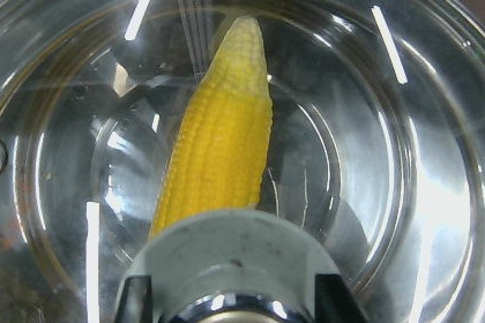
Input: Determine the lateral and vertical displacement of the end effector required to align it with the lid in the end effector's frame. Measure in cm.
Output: Pointing the fingers straight at the lid calls for a shift of 9.1 centimeters to the right and 2.5 centimeters up.
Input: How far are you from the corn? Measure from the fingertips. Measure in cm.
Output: The straight-line distance between the gripper tips and the corn is 8.6 centimeters.
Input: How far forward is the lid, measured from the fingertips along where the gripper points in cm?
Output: Depth-wise, along the approach, the lid lies in front of the fingers by 9.8 centimeters.
